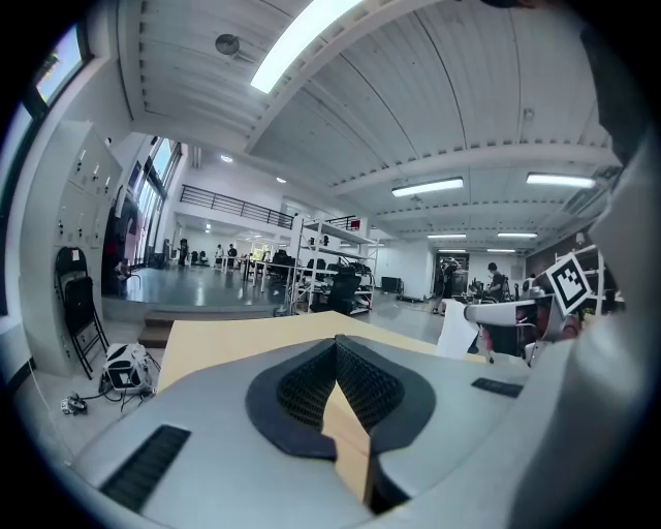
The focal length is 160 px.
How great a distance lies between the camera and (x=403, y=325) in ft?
9.869

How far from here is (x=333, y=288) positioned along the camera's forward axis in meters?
2.596

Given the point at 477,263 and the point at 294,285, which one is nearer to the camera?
the point at 294,285

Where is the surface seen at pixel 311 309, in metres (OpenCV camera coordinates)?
(-0.311, 0.663, 2.211)

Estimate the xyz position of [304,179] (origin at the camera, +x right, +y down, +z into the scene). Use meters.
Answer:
(-0.537, -1.598, 2.701)

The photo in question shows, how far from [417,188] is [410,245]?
337.4 cm

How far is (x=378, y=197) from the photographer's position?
11.211ft

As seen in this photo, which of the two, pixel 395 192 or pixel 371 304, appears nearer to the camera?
pixel 395 192

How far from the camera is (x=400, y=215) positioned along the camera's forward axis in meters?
3.972

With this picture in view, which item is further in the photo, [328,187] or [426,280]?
[426,280]

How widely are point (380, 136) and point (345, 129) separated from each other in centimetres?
46.5

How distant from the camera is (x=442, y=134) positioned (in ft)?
4.431

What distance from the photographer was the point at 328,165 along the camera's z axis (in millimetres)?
2450

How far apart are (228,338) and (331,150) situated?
8.414 ft

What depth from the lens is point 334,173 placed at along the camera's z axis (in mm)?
2649

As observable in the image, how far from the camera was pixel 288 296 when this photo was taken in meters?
2.855

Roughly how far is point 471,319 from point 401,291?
5.757 metres
